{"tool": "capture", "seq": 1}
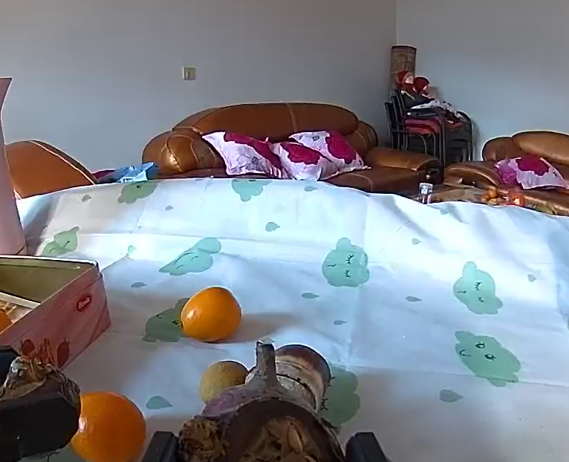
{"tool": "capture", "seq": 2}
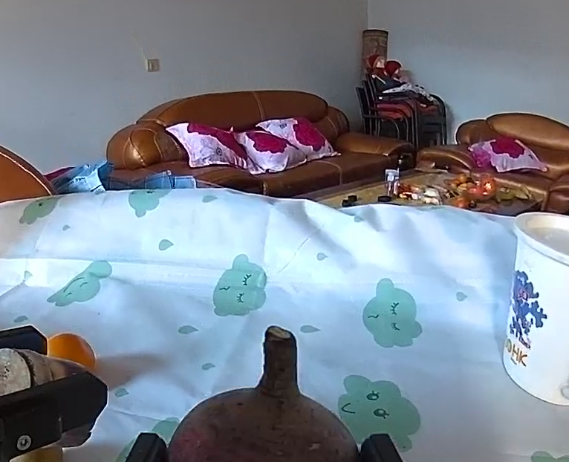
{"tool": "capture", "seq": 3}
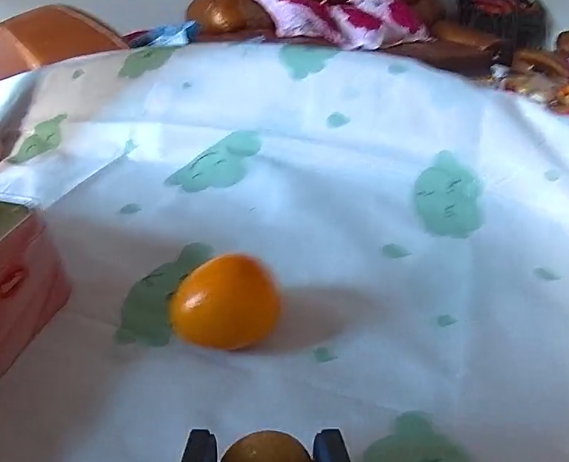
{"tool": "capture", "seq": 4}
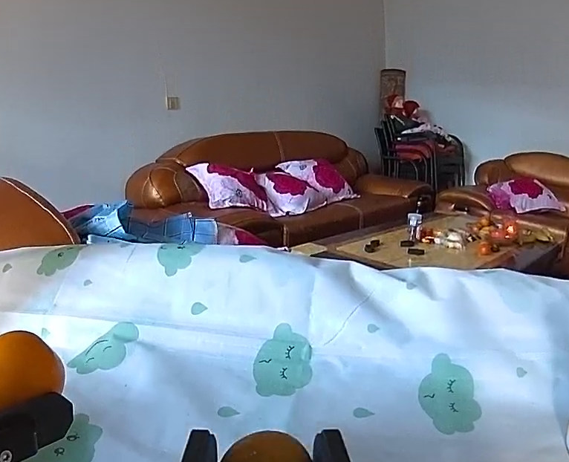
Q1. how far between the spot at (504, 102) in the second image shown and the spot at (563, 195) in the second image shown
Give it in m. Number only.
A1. 1.39

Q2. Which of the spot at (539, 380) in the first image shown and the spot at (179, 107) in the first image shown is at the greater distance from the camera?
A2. spot at (179, 107) in the first image shown

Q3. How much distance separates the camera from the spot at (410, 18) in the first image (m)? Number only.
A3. 4.36

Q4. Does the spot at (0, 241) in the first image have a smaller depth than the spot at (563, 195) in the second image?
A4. yes

